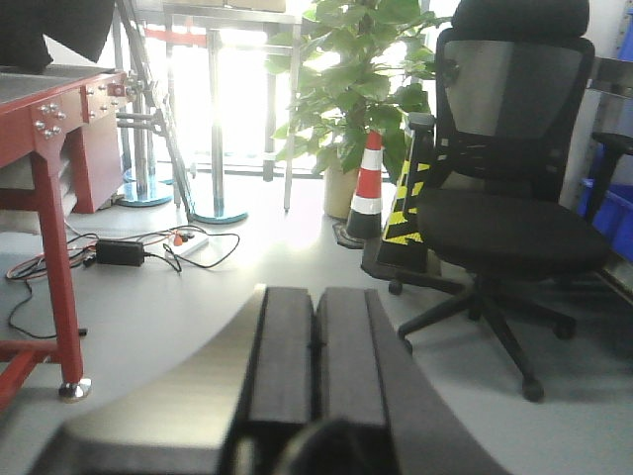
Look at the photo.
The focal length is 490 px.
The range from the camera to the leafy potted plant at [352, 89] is 2.07 m.
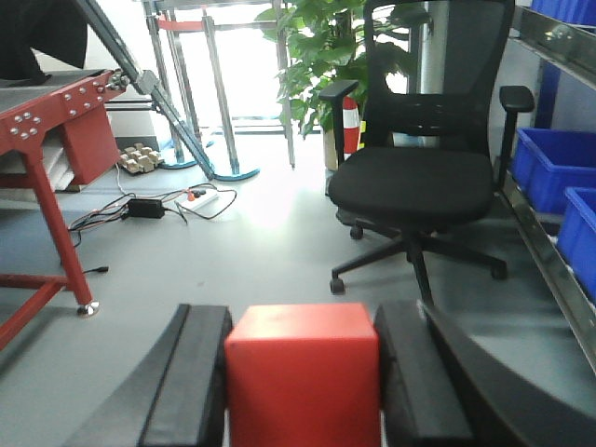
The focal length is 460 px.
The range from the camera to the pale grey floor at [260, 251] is 1.90 m.
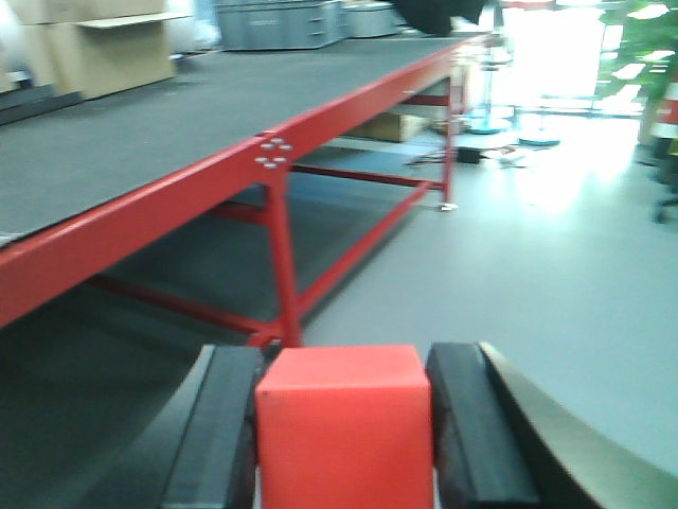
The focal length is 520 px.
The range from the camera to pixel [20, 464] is 1.47 m.
